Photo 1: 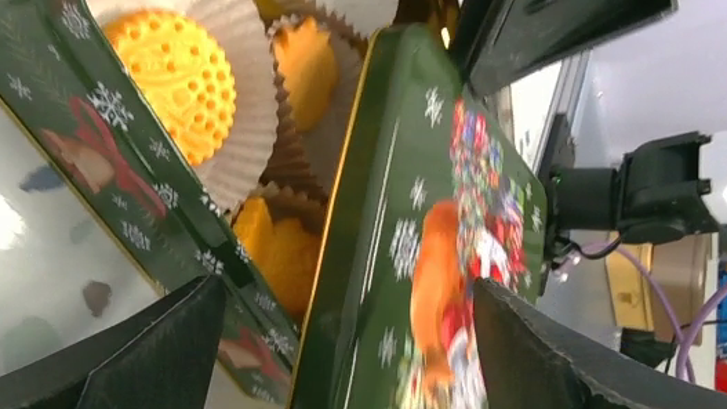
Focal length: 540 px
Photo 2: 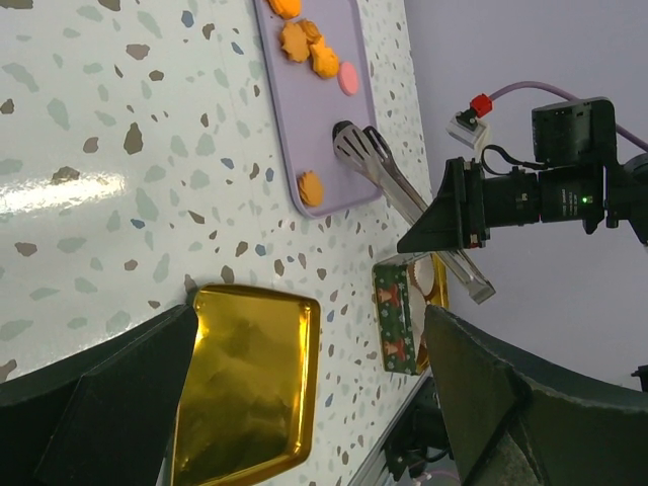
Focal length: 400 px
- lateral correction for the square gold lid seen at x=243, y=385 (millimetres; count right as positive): -74
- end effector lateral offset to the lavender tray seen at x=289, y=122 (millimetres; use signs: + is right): -36
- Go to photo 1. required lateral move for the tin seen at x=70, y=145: left
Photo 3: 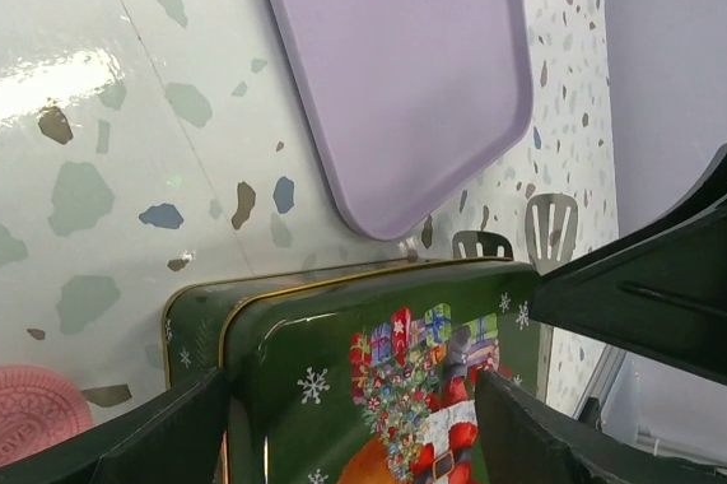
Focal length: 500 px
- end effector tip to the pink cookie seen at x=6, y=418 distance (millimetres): 102
